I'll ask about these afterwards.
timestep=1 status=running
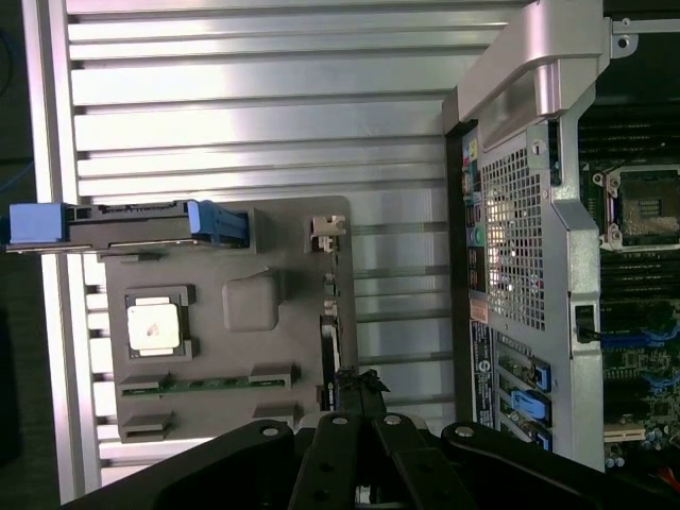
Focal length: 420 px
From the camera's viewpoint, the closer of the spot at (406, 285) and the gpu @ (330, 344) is the gpu @ (330, 344).
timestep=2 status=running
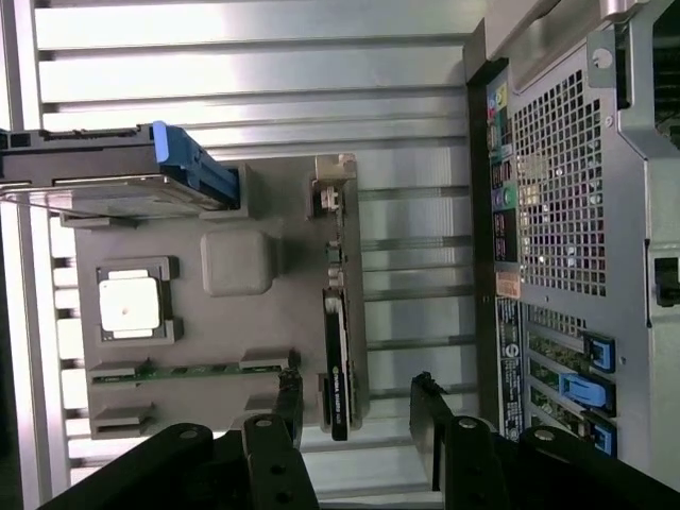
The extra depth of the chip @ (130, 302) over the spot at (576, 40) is 102 mm.
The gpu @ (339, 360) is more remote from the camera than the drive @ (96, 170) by 81 mm.
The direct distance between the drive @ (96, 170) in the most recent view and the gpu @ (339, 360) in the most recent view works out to 161 mm.
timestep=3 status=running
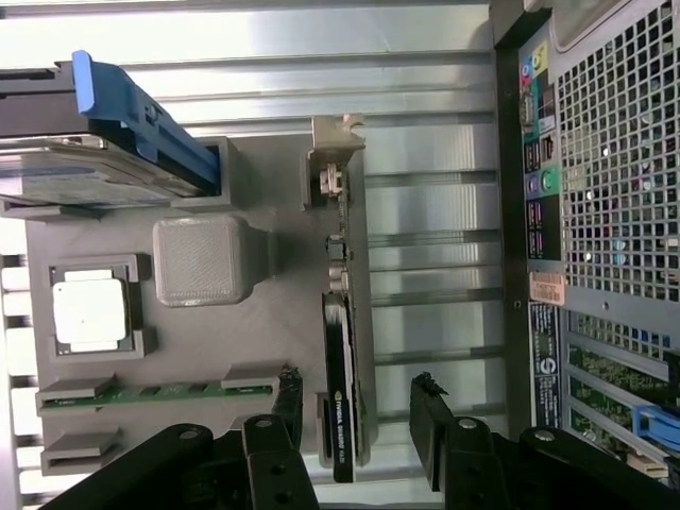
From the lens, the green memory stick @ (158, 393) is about 252 mm away.
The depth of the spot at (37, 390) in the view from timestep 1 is 1243 mm.
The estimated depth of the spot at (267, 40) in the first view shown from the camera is 371 mm.
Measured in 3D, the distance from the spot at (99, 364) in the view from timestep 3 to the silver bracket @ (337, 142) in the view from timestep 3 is 220 mm.
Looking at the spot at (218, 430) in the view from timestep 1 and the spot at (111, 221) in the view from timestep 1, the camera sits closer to the spot at (111, 221) in the view from timestep 1.
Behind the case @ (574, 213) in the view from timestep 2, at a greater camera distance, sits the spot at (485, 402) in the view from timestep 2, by 109 mm.
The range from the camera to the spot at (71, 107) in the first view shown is 372 mm.
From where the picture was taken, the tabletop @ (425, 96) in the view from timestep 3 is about 277 mm away.
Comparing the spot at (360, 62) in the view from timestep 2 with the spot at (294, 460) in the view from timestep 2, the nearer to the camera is the spot at (294, 460) in the view from timestep 2.
